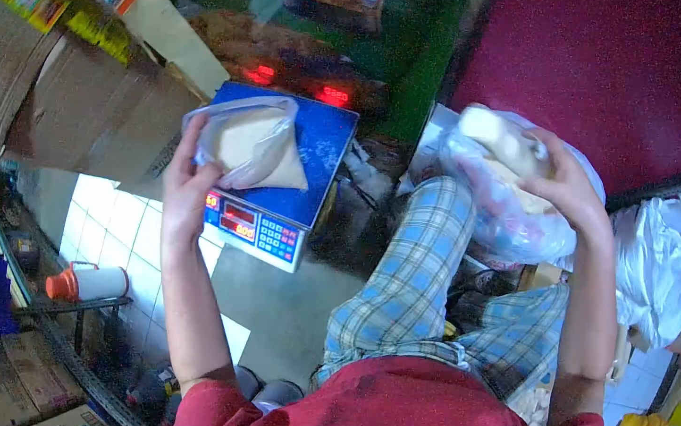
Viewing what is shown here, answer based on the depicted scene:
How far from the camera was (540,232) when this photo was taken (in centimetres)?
49.3

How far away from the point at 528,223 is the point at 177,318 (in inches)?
24.74

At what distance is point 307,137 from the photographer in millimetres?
495

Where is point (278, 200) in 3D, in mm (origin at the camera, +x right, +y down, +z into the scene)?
(-103, -21, 481)

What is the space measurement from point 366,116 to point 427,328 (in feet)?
1.610

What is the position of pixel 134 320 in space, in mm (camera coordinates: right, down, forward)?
(-807, 411, 869)

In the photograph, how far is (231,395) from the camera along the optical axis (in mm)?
235

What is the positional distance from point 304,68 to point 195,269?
20.42 inches

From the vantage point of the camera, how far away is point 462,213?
0.414 metres

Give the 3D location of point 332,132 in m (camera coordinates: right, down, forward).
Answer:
(-0.014, -0.140, 0.495)

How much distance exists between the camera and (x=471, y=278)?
2.550ft

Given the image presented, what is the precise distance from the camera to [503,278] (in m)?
0.755

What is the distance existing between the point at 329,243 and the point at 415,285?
18.17 inches

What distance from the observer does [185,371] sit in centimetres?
28.4

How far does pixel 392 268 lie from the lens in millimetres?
428

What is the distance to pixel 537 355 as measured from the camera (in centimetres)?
38.7

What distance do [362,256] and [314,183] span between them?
43.1 centimetres
